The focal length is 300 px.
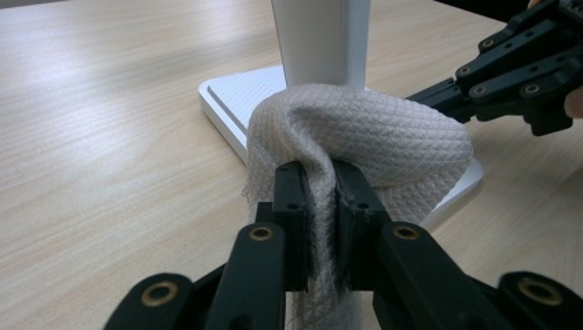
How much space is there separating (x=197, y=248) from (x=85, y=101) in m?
0.166

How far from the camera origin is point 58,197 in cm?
16.3

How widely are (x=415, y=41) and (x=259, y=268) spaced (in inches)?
14.49

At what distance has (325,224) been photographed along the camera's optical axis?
8.7 cm

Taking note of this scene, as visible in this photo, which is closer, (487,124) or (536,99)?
(536,99)

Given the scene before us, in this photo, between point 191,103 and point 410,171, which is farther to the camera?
point 191,103

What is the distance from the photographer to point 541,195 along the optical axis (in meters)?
0.186

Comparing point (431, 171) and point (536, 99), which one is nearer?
point (431, 171)

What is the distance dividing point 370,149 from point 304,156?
0.022 metres

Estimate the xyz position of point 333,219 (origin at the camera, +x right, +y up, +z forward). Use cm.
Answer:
(1.3, -1.6, 8.9)

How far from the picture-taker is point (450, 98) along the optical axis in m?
0.165

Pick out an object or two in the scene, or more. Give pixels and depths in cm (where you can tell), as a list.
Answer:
- bunched pale woven cloth (365, 138): 9.8 cm
- slanted stem (321, 35)

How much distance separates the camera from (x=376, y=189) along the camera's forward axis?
0.393ft

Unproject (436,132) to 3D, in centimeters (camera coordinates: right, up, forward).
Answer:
(5.1, 1.2, 10.5)

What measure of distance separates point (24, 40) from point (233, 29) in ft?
0.680

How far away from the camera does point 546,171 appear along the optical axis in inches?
7.98

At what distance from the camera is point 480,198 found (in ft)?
0.595

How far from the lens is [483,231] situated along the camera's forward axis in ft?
0.538
